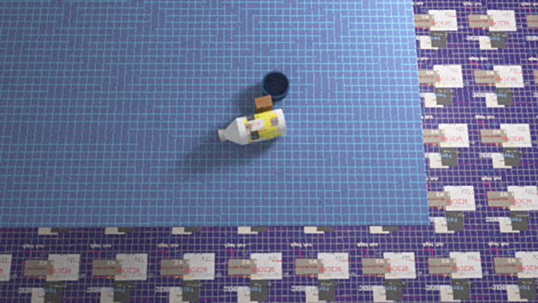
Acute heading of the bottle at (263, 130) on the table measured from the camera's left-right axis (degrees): 13°
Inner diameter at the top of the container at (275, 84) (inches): 2.6 inches
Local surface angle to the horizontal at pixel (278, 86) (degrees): 0°
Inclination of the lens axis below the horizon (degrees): 78°
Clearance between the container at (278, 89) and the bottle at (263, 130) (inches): 1.2 inches
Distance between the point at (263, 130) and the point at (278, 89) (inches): 5.8 inches
